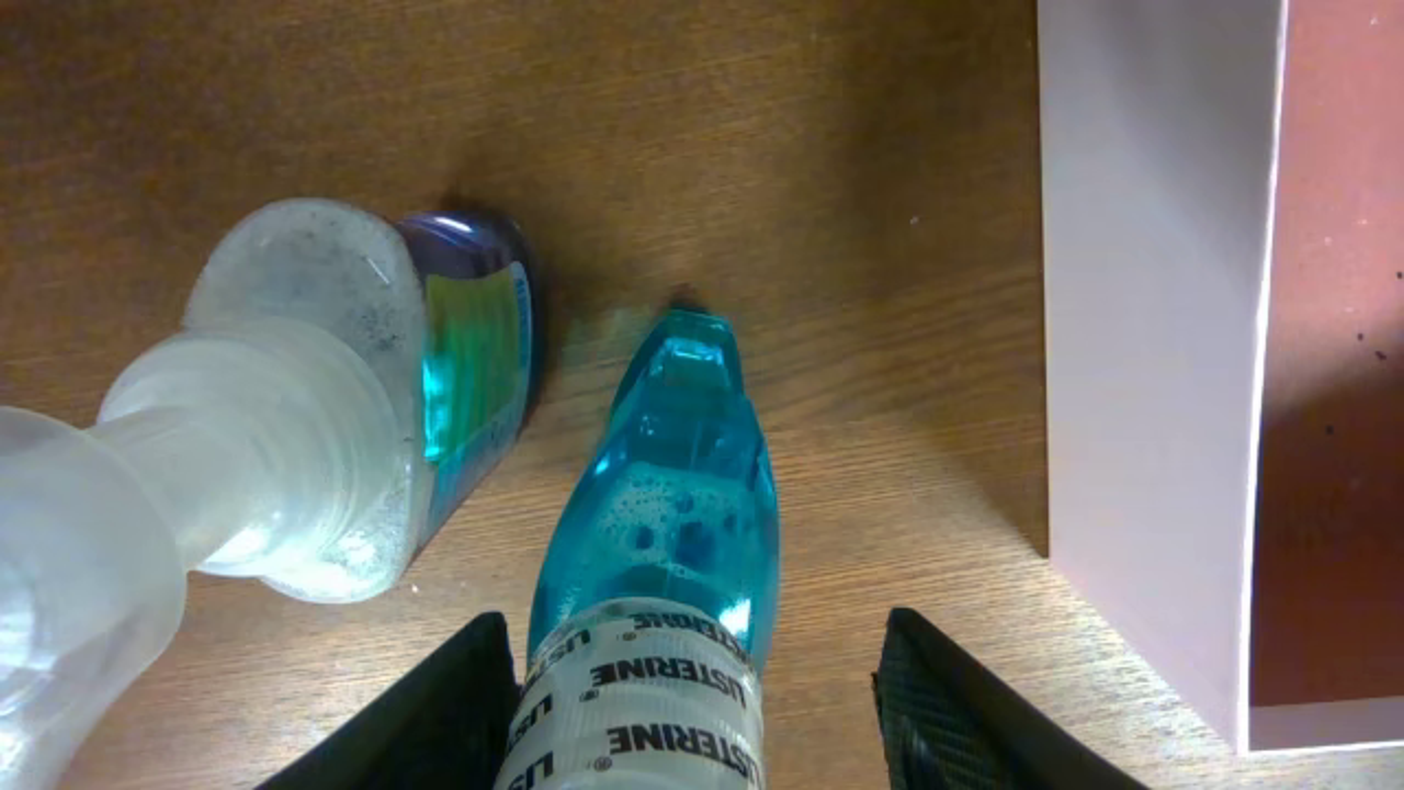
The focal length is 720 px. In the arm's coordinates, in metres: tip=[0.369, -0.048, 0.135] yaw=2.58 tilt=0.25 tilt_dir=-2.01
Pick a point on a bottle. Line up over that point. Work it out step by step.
Bottle: pixel (299, 435)
Spot straight below the gripper: (696, 648)
Offset right in the image ≈ -0.062 m
Offset up in the image ≈ 0.024 m
Image right, in the arm's axes = (cos(yaw), sin(yaw)) = (cos(2.58), sin(2.58)) = (-0.846, 0.533)
Image up, in the arm's axes = (-sin(yaw), cos(yaw)) = (-0.533, -0.846)
Move = offset right × image right + offset up × image up = -0.062 × (-0.846, 0.533) + 0.024 × (-0.533, -0.846) = (0.040, -0.053) m
Goal = tip + move = (0.369, -0.048) + (0.040, -0.053) = (0.409, -0.101) m
Length of the move = √(0.040² + (-0.053)²) = 0.066 m
Lined up to begin with (within 0.02 m)? 0.066 ≥ 0.02, so no
